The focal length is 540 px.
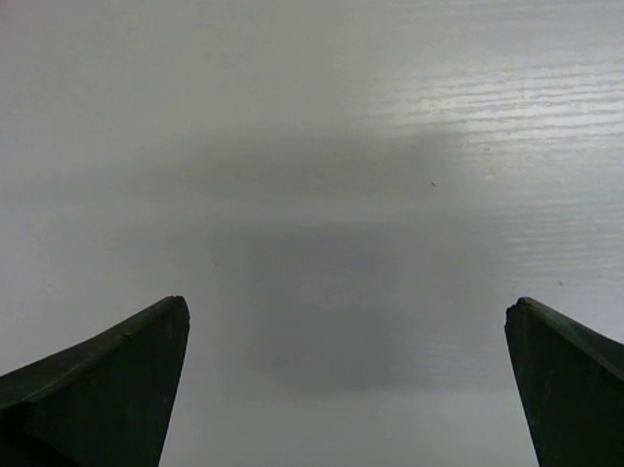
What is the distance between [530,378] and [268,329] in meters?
0.17

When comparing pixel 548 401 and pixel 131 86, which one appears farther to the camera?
pixel 131 86

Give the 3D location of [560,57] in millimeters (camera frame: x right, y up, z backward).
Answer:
(110, 78, -228)

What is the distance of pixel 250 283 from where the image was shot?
27.6 centimetres

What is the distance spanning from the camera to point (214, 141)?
0.27 metres

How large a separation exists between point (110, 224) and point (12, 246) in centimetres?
6.1

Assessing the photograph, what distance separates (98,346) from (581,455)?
97 mm

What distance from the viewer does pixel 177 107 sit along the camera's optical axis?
0.27m

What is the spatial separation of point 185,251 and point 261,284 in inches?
1.70

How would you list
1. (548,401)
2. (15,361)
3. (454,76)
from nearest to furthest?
(548,401) → (454,76) → (15,361)

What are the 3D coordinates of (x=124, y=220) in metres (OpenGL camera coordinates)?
(-0.097, 0.007, -0.286)

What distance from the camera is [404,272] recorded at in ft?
0.85

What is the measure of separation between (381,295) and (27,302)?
0.643ft

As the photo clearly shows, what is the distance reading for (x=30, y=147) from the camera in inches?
11.48

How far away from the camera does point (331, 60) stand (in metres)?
0.25

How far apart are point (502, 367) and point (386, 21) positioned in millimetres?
174

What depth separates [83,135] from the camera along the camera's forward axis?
28.4 cm

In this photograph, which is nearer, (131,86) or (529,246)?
(529,246)

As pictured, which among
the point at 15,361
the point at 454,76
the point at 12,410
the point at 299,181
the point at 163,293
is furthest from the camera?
the point at 15,361

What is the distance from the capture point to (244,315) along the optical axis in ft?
0.92

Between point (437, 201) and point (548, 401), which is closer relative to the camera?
point (548, 401)

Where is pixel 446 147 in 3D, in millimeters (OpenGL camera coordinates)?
(63, 40, -245)

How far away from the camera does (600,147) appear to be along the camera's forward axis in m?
0.23
